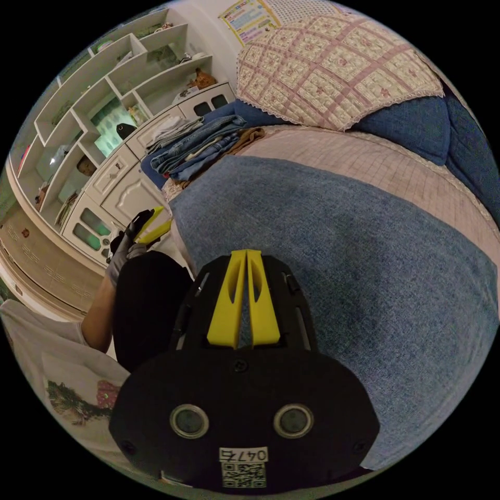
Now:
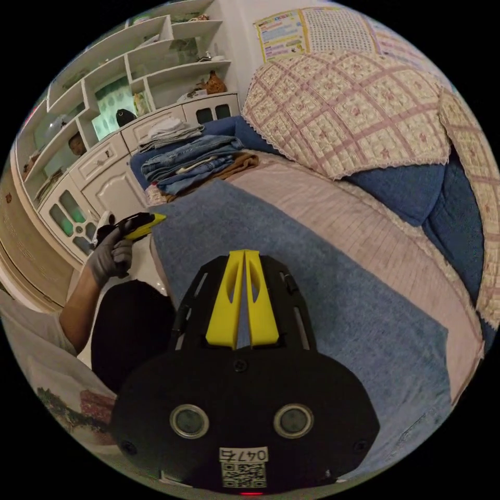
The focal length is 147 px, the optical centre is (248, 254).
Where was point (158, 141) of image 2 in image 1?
[162, 140]
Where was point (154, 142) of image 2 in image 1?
[160, 142]
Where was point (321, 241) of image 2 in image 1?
[345, 179]
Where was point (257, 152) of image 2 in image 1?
[262, 127]
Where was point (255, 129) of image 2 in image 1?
[254, 105]
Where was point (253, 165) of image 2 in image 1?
[259, 137]
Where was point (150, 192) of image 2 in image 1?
[166, 188]
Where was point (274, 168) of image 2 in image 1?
[281, 134]
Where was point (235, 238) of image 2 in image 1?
[251, 195]
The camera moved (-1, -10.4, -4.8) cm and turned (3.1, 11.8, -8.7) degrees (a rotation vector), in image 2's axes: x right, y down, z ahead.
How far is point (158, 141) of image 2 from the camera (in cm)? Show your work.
Match in image 1: (162, 140)
Lens distortion: too large to triangulate
Depth ≈ 78.7 cm
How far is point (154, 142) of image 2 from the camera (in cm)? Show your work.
Match in image 1: (160, 142)
Lens distortion: too large to triangulate
Depth ≈ 78.0 cm
